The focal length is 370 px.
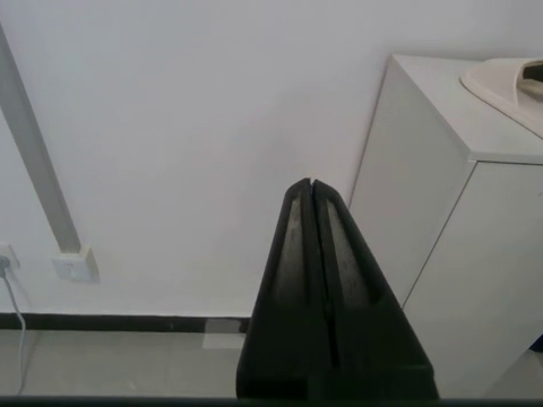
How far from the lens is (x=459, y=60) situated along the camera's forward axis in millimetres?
491

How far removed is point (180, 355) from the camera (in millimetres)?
854

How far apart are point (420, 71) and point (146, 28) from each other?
13.56 inches

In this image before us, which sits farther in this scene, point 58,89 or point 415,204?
point 58,89

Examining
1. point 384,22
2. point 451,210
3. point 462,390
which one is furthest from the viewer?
point 462,390

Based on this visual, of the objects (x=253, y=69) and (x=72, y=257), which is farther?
(x=72, y=257)

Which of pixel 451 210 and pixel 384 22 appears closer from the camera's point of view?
pixel 451 210

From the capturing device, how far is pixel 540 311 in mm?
458

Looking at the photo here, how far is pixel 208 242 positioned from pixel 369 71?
1.362 ft

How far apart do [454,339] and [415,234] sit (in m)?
0.196

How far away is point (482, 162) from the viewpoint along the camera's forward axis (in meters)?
0.299

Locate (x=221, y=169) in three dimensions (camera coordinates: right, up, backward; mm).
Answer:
(-82, 56, -606)

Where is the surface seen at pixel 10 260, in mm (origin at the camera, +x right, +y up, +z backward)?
(-511, -112, -734)

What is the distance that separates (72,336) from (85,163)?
1.619 feet

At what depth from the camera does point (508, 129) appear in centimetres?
33.5

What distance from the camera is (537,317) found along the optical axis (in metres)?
0.469

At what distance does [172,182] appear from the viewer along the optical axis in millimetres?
621

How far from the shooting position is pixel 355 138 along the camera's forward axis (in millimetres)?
575

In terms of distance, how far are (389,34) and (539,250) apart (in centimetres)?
31.7

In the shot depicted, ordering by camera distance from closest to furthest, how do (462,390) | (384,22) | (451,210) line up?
(451,210)
(384,22)
(462,390)

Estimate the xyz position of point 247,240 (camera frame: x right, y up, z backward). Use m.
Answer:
(-0.047, -0.070, -0.711)

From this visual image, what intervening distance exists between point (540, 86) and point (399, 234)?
220 mm

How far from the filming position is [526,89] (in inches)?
15.48
